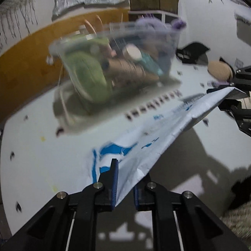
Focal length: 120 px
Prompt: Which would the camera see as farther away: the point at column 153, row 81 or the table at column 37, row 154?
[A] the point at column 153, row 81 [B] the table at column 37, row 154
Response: [A]

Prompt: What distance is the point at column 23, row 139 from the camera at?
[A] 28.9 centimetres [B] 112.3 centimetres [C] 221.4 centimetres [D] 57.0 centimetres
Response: [A]

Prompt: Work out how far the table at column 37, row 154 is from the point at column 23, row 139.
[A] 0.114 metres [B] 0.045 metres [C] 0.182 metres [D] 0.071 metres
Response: [A]

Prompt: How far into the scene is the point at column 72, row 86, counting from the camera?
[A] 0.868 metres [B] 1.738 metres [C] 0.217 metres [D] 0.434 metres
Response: [D]

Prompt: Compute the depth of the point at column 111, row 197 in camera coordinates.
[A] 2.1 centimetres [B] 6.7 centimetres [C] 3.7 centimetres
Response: [B]

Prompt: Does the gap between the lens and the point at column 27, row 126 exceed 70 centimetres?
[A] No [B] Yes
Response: [A]

